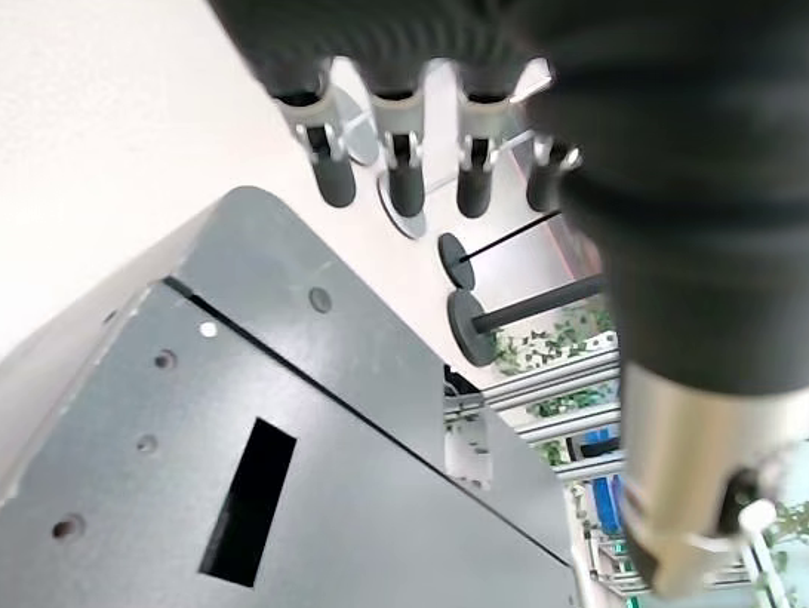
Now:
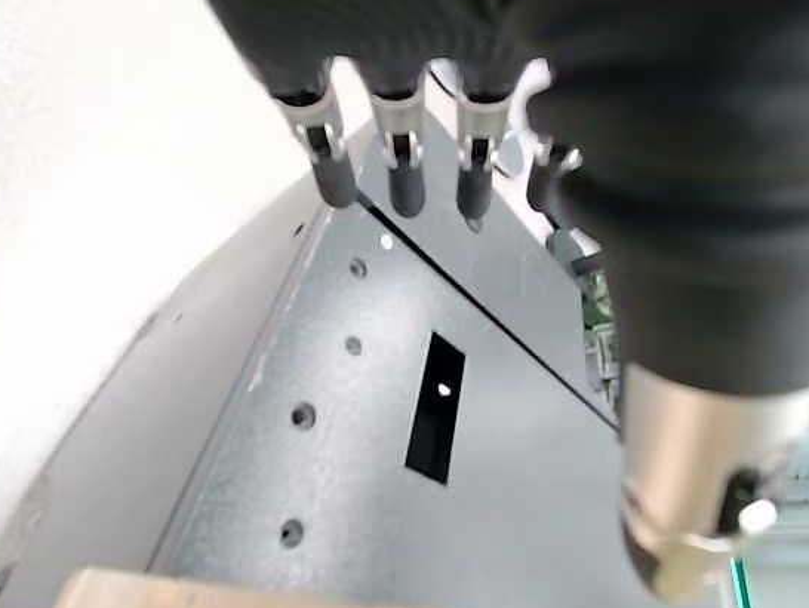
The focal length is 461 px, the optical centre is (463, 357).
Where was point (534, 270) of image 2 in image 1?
[391, 347]
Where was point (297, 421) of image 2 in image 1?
[58, 536]
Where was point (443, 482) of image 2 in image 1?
[250, 586]
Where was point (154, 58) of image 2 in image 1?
[13, 113]
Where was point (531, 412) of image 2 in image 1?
[374, 492]
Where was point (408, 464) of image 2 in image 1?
[202, 571]
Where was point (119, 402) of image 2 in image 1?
out of view
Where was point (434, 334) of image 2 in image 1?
[259, 420]
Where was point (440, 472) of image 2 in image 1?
[247, 575]
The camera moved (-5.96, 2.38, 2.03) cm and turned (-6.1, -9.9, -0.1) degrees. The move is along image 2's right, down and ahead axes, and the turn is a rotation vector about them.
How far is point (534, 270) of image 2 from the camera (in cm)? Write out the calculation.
Match in image 1: (391, 347)
Lens distortion: small
Corrected for the turn = (391, 347) rotated by (6.1, 9.9, 0.1) degrees = (471, 298)
Parallax in x = 471 − 534 = -63 px
Pixels from centre = 471 − 463 = 8 px
Depth = (focal length × move right − pixels from centre × move ahead) ÷ parallax = (461 × (-5.96) − 8 × 2.03) ÷ (-63) = (-2747.56 − 16.24) ÷ (-63) = -2763.8 ÷ (-63) = 43.9 cm
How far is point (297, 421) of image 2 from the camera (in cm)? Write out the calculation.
Match in image 1: (58, 536)
Lens distortion: small
Corrected for the turn = (58, 536) rotated by (6.1, 9.9, 0.1) degrees = (191, 464)
Parallax in x = 191 − 297 = -106 px
Pixels from centre = 191 − 463 = -272 px
Depth = (focal length × move right − pixels from centre × move ahead) ÷ parallax = (461 × (-5.96) − (-272) × 2.03) ÷ (-106) = (-2747.56 − (-552.16)) ÷ (-106) = -2195.4 ÷ (-106) = 20.7 cm
